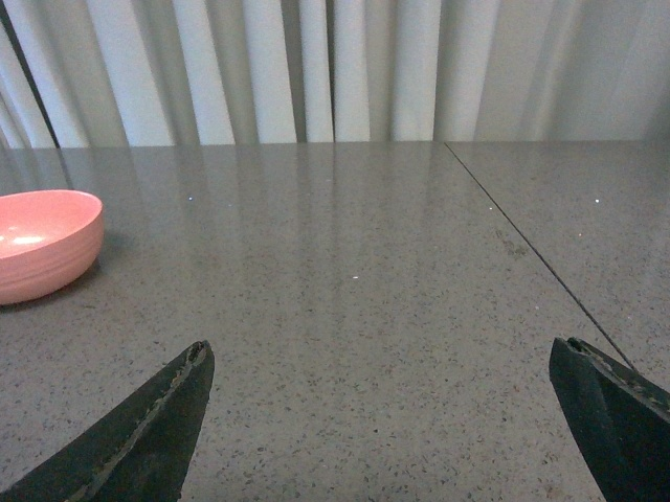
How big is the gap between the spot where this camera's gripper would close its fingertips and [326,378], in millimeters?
165

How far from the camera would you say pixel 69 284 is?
1.134 feet

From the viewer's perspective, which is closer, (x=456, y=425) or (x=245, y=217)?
(x=456, y=425)

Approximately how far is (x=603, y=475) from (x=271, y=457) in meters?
0.164

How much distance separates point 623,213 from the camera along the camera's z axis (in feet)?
1.513

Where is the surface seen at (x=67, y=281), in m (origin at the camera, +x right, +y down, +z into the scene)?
(-0.211, 0.020, 0.325)

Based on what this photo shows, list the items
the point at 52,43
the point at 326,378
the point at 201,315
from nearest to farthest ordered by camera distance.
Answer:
the point at 326,378, the point at 201,315, the point at 52,43

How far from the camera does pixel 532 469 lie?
0.203 metres

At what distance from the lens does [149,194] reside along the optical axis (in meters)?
0.529

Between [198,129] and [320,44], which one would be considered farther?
[198,129]

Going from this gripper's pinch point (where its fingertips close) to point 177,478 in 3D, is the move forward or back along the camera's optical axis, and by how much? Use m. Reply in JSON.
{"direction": "back", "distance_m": 0.017}

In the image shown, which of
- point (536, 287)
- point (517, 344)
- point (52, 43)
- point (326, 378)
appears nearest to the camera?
point (326, 378)

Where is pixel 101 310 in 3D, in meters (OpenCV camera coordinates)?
(-0.180, 0.041, 0.317)

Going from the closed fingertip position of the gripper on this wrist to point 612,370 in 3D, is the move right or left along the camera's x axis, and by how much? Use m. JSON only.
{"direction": "right", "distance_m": 0.048}

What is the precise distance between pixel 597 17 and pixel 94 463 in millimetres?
841

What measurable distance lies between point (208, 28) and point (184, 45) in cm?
4.6

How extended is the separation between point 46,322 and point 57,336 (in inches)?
0.91

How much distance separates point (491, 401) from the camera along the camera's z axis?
0.239 metres

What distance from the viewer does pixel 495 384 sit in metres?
0.250

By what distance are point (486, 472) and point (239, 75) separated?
68.4 cm

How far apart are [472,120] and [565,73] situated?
0.167 m

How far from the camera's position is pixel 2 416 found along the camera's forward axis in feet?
0.765

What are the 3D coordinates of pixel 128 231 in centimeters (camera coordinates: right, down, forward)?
(-21.8, -2.6, 43.5)

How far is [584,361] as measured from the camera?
3.44 inches

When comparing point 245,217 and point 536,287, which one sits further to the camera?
point 245,217

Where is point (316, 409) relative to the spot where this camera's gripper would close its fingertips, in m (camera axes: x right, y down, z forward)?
(-0.019, 0.065, 0.135)

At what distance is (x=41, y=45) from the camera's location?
0.633m
